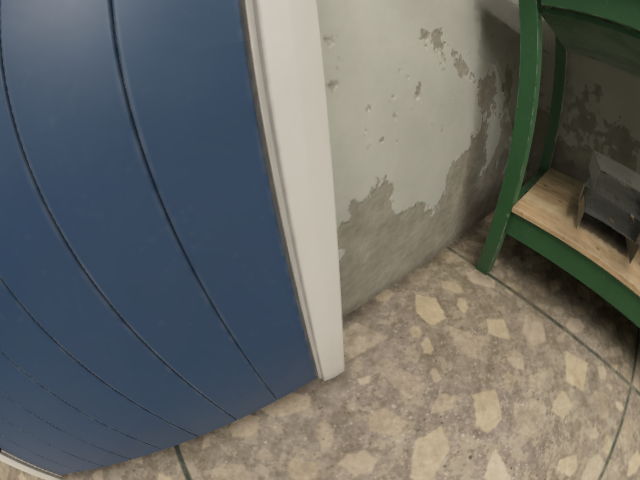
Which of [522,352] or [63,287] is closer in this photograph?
[63,287]

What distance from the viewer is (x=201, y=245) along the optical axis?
0.729ft

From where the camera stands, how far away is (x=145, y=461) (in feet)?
1.057

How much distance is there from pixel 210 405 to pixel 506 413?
58.4 centimetres

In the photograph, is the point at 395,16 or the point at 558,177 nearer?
the point at 395,16

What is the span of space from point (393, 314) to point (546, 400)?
1.515 ft

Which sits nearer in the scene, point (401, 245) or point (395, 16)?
point (395, 16)

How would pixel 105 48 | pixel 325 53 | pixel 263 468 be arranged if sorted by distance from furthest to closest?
pixel 263 468 → pixel 325 53 → pixel 105 48

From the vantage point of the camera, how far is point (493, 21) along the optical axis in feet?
1.365

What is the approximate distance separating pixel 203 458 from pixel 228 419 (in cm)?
11.5

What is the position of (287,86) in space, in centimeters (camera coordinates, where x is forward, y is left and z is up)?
(18.0, 2.6, 12.2)

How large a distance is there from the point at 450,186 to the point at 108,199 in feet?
2.333

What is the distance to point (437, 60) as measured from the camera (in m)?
0.393

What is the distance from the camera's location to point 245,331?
309 millimetres

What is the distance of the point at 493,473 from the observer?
26.6 cm

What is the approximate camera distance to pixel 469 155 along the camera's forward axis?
0.618m

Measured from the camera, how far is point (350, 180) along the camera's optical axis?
0.427 m

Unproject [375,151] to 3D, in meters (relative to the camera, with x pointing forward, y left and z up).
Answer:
(0.425, -0.096, 0.154)

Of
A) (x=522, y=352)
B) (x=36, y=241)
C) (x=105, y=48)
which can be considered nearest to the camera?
(x=105, y=48)

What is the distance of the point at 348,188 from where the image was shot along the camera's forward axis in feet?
1.421

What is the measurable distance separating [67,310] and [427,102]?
0.635 meters

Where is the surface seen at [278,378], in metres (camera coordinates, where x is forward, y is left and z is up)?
(0.413, 0.074, -0.247)

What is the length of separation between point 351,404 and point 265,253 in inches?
15.20
